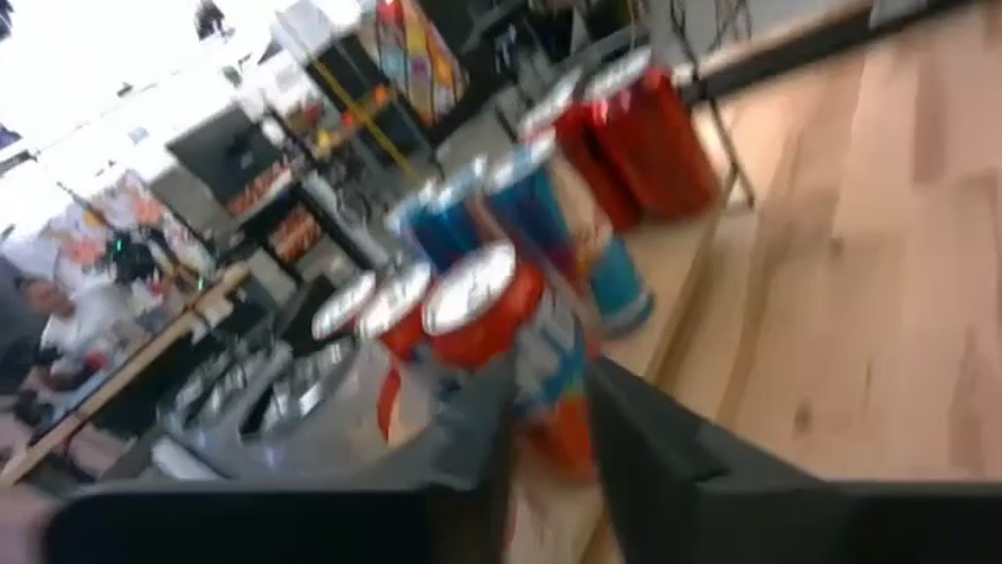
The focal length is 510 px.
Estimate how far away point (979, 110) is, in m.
0.372
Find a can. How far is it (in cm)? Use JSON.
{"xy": [642, 122], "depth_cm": 35.6}
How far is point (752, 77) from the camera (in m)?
0.618
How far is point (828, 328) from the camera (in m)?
0.310
